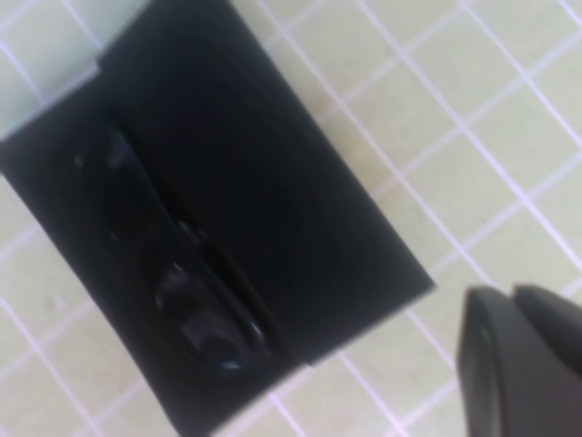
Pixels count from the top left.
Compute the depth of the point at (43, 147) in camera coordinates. Somewhere near 10.6 in.
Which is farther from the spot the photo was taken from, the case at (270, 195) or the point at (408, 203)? The point at (408, 203) sits farther back.
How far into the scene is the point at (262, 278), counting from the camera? Roughly 9.8 in.
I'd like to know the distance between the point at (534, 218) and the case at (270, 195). That's roughly 5.7 in.
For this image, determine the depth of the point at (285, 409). About 11.8 in from the camera.
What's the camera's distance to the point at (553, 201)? It's roughly 11.9 in from the lens.
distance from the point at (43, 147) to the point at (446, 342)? It's about 8.5 in.
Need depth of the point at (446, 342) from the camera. I'd estimate 11.7 in.
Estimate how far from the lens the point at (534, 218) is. Roughly 11.9 in from the viewpoint.
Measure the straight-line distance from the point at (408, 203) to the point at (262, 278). My estimate is 3.8 in.
